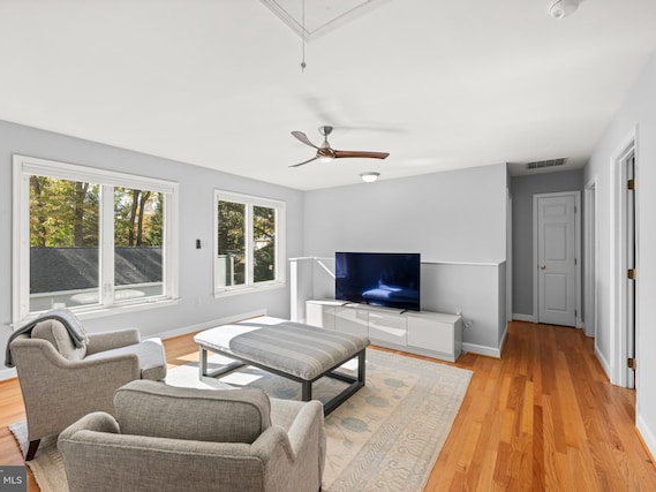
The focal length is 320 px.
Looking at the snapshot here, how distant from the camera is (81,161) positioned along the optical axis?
11.5 feet

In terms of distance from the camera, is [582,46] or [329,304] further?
[329,304]

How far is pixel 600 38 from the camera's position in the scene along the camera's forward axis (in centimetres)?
188

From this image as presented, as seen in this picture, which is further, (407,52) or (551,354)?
(551,354)

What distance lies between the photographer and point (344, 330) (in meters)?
4.61

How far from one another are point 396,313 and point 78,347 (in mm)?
3354

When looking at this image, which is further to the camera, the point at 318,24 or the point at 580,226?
the point at 580,226

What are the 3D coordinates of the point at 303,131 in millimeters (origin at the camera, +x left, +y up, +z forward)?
(247, 1143, 3237)

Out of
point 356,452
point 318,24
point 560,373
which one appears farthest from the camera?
point 560,373

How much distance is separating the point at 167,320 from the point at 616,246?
5136 millimetres

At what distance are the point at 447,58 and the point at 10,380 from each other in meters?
4.67

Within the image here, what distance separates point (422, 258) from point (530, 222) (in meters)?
2.16

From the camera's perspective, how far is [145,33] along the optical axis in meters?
1.75

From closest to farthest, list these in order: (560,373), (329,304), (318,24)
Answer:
(318,24), (560,373), (329,304)

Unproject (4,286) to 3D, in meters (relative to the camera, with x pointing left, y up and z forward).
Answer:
(3.10, -0.39, 2.98)

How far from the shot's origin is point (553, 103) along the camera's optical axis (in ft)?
8.88

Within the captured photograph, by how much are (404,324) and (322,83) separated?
301 centimetres

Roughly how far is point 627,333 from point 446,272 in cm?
183

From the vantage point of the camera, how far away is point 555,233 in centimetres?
542

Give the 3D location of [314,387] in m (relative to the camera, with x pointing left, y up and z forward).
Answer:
(0.14, -1.35, 3.07)

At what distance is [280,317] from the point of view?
613cm

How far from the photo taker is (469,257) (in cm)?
462

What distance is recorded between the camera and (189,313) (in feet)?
15.1
